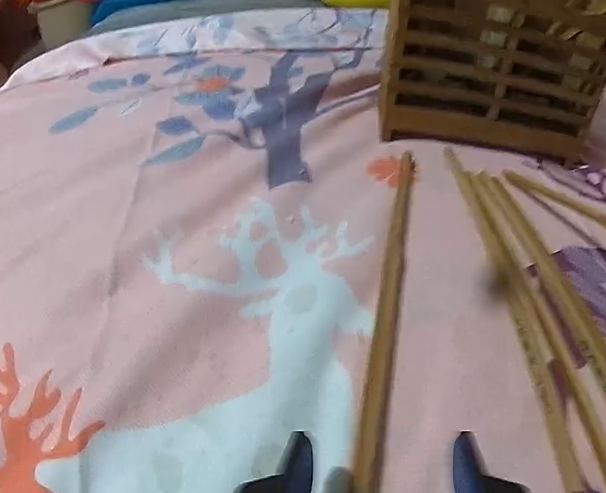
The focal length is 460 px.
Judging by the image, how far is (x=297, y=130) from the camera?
0.919 ft

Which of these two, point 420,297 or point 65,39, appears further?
point 65,39

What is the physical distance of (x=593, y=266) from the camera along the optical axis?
20.5 centimetres

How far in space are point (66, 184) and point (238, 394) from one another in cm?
17.7

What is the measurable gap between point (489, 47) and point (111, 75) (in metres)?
0.322

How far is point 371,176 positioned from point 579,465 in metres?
0.178

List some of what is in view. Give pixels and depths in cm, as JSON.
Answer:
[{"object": "blurred chopstick", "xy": [386, 314], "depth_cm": 17.8}]

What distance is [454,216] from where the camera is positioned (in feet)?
0.741

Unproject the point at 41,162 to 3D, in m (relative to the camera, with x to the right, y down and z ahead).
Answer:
(-0.178, -0.064, 0.269)

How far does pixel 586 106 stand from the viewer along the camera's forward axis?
25.4 centimetres

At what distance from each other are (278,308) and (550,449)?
11.7 centimetres

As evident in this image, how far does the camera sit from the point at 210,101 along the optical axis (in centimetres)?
31.0

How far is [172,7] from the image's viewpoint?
0.646m

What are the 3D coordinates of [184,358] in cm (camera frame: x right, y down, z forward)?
(-4.5, 4.0, 16.2)

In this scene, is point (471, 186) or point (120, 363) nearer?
point (120, 363)

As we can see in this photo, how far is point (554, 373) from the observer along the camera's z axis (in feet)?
0.518

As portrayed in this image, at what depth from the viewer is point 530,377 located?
0.156 m

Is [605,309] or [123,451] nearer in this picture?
[123,451]
